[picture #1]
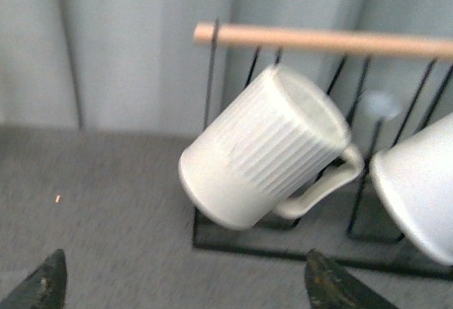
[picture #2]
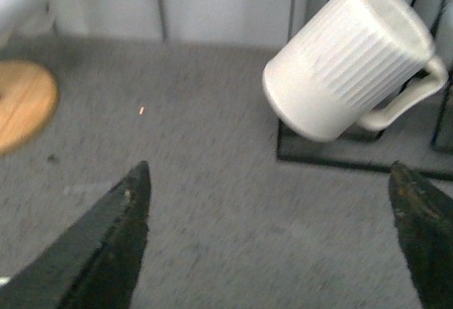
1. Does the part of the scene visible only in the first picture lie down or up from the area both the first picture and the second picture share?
Up.
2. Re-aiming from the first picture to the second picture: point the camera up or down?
Down.
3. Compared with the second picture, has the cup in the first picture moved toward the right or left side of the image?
Left.
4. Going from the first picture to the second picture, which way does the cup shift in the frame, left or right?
Right.
